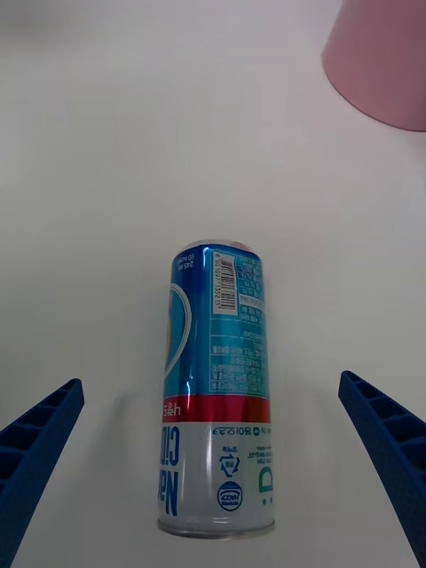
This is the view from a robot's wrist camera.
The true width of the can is 50mm.
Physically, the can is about 127mm in length.
